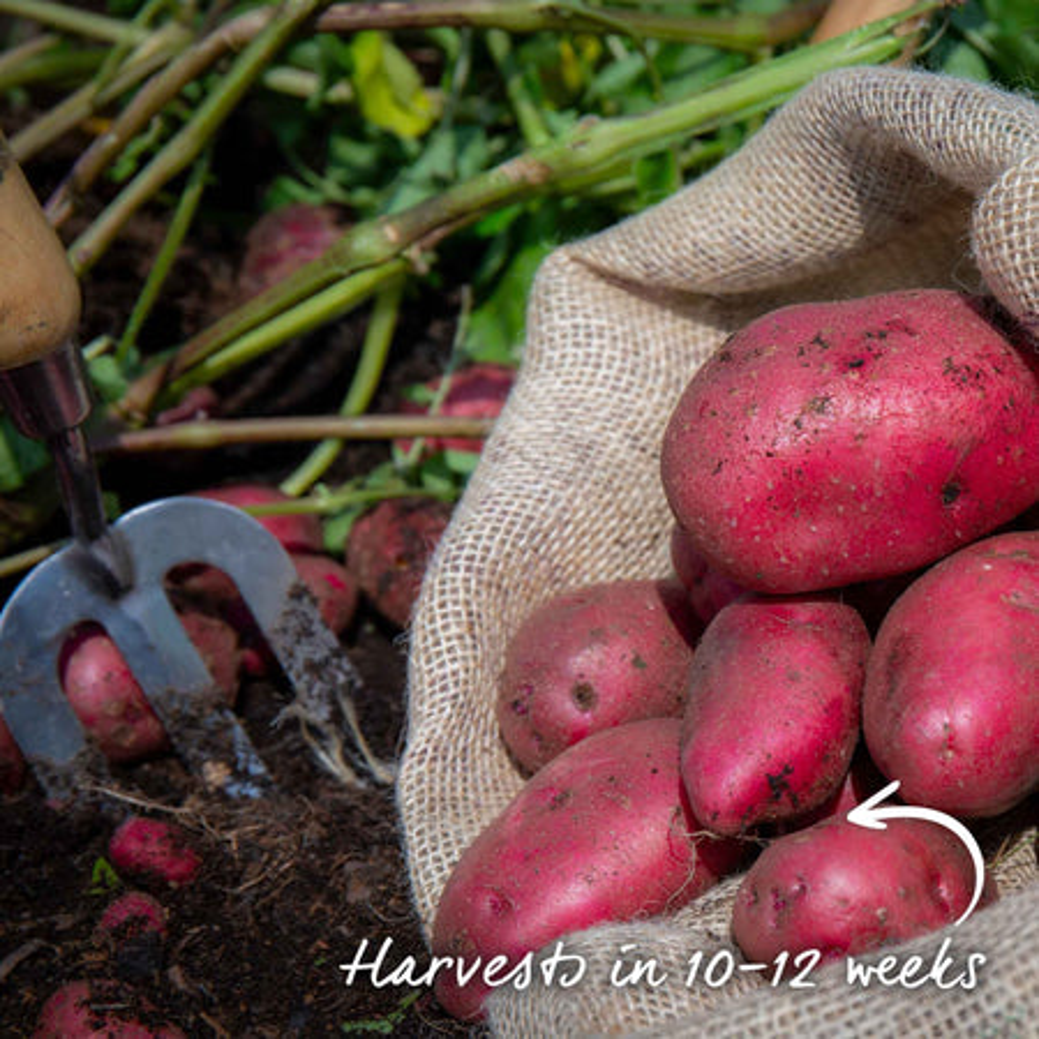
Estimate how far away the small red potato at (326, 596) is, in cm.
67.5
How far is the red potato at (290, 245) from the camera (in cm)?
80.3
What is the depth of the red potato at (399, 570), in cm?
67.9
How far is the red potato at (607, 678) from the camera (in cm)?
54.2
